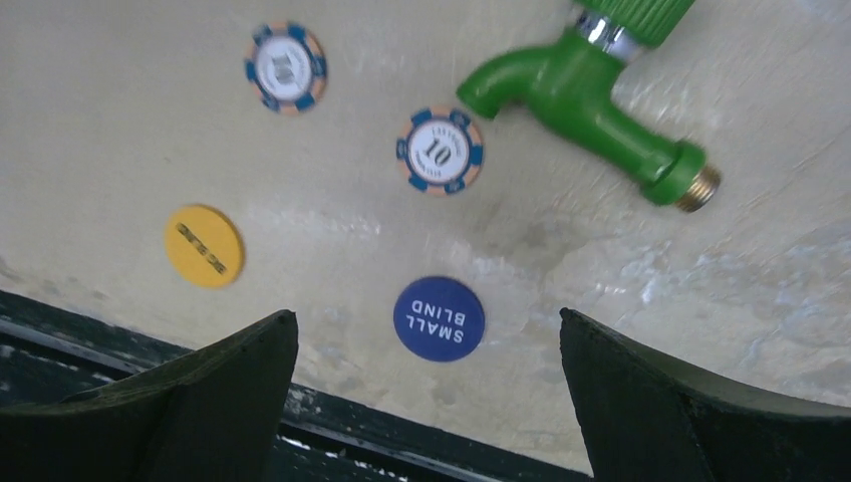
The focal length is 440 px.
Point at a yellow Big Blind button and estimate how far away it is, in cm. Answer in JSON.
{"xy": [205, 250], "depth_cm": 24.0}
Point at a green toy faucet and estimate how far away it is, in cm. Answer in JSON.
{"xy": [559, 75], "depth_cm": 16.2}
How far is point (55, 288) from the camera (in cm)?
27.4
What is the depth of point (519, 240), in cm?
20.8
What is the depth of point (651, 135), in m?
0.165
